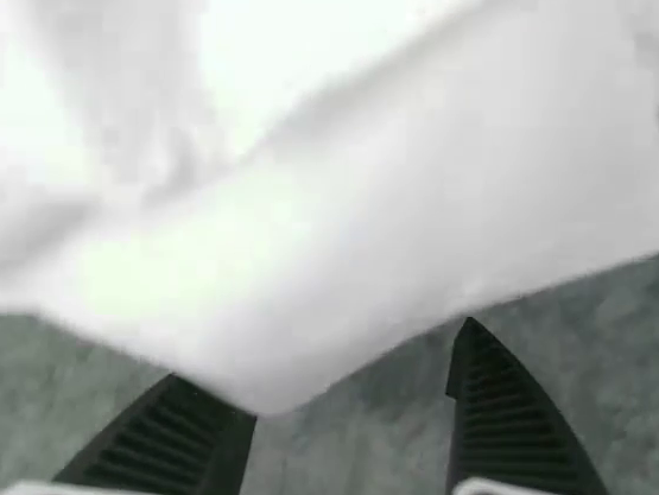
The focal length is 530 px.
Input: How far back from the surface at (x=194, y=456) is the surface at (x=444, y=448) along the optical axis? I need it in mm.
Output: Relative to the camera, the surface at (x=444, y=448) is deeper than the surface at (x=194, y=456) by 57 millimetres.
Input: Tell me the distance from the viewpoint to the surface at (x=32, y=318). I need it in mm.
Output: The surface at (x=32, y=318) sits 123 millimetres from the camera.
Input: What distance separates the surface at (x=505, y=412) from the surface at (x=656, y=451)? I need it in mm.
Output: The 3D distance between the surface at (x=505, y=412) and the surface at (x=656, y=451) comes to 85 millimetres.
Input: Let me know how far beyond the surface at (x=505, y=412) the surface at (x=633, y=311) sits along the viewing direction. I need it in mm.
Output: The additional distance from the camera to the surface at (x=633, y=311), beyond the surface at (x=505, y=412), is 37 millimetres.
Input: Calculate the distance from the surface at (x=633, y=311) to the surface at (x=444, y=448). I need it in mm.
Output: Straight-line distance, the surface at (x=633, y=311) to the surface at (x=444, y=448): 59 millimetres.
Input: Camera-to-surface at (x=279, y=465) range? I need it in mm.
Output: From the lens, the surface at (x=279, y=465) is about 144 millimetres away.
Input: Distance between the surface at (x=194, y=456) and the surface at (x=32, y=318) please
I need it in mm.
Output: Going straight from the surface at (x=194, y=456) to the surface at (x=32, y=318) covers 61 millimetres.
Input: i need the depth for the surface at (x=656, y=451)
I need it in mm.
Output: In camera coordinates, the surface at (x=656, y=451) has a depth of 149 millimetres.
